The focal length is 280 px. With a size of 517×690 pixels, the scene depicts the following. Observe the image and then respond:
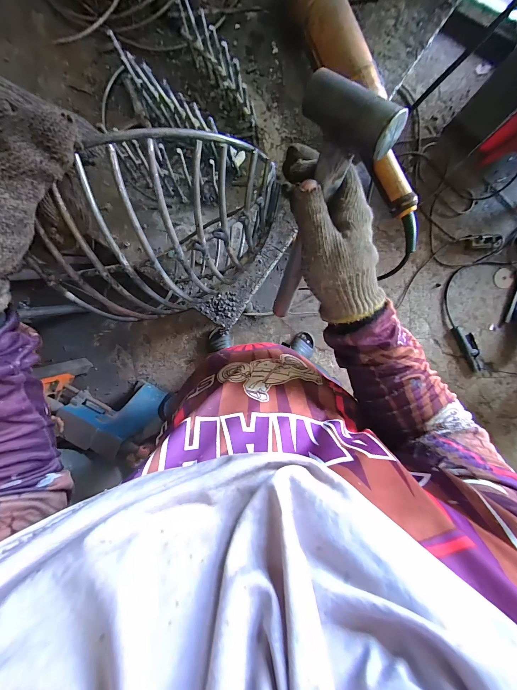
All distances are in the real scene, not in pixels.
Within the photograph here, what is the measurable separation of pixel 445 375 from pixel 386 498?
1.350 metres

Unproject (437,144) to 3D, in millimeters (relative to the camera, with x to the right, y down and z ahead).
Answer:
(771, -864, 1217)

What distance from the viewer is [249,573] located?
154 mm

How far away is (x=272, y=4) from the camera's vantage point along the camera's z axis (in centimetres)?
39.5

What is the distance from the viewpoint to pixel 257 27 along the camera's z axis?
40.6 centimetres

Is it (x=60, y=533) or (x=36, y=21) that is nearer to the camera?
(x=60, y=533)

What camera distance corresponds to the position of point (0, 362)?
0.692 feet

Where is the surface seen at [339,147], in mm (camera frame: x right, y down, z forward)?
(62, -150, 215)

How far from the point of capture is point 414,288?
1296 millimetres

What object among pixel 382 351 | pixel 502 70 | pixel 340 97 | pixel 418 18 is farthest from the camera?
pixel 502 70

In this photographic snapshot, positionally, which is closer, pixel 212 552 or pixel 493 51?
pixel 212 552

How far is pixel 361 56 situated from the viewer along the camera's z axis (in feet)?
1.096

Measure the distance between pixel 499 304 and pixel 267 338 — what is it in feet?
3.434

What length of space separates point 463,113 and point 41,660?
1.729 metres

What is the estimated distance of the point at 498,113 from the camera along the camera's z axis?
105.6 cm

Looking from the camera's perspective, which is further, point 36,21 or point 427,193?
point 427,193

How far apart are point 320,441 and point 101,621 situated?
0.654 ft

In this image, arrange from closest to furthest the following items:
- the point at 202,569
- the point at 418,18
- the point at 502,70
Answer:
1. the point at 202,569
2. the point at 418,18
3. the point at 502,70

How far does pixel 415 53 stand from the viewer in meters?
0.397

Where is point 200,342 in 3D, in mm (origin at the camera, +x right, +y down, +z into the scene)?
(-274, -11, 1332)

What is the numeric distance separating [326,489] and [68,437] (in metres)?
1.009

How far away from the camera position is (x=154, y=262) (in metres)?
0.211

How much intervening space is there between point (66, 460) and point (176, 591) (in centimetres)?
88.6
